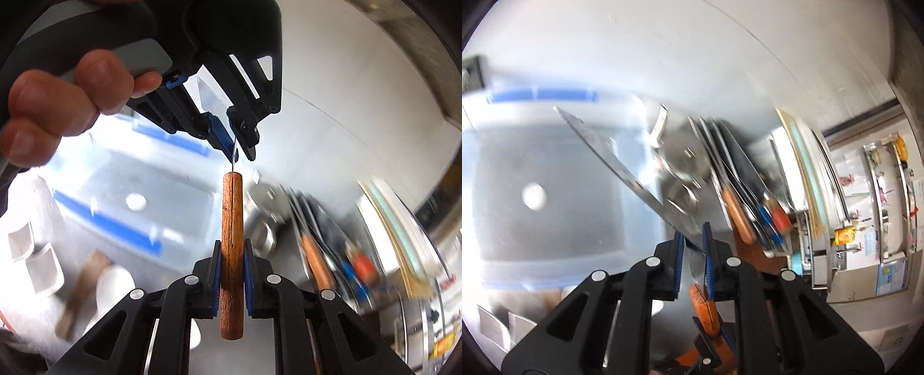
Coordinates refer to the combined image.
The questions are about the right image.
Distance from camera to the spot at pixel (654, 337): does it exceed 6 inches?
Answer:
Yes.
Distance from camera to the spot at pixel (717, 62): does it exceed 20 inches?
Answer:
No.
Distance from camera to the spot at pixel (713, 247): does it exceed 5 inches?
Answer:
No.
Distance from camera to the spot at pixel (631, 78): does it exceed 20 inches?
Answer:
No.
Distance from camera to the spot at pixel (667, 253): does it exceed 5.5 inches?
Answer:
No.
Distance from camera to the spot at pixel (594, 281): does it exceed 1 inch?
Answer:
Yes.
